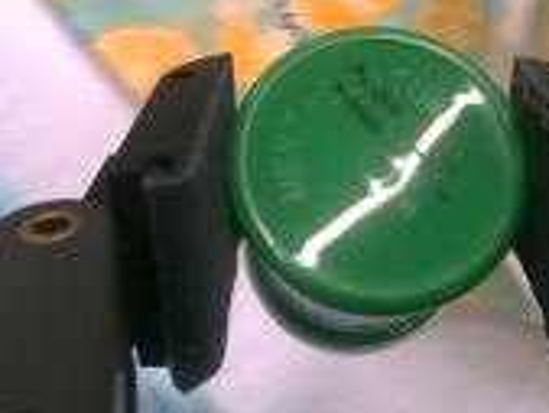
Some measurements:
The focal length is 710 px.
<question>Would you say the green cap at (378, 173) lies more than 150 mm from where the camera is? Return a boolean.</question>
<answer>false</answer>
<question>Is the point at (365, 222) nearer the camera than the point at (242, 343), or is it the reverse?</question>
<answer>the point at (365, 222)</answer>
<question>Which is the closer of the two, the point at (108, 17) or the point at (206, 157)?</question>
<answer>the point at (206, 157)</answer>
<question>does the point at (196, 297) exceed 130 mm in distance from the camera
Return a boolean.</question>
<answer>false</answer>
